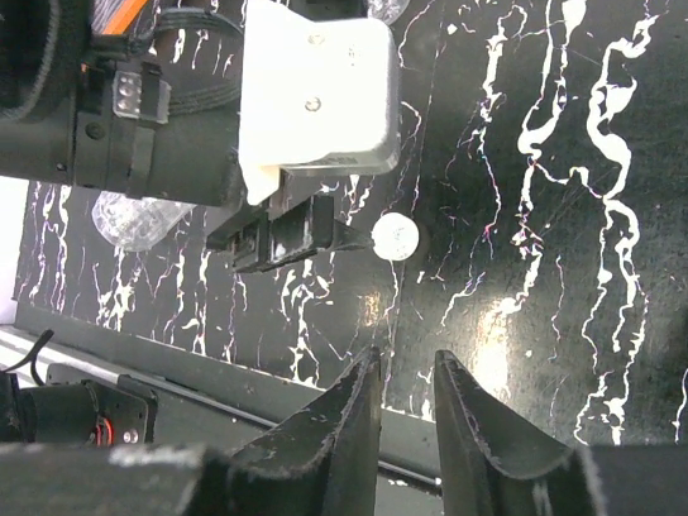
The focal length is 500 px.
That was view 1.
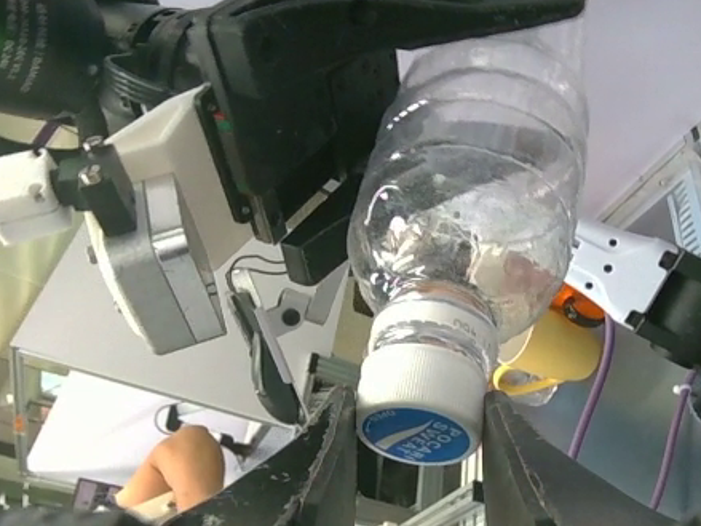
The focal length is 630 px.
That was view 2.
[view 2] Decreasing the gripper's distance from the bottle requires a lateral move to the right.
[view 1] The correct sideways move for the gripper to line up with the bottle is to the left.
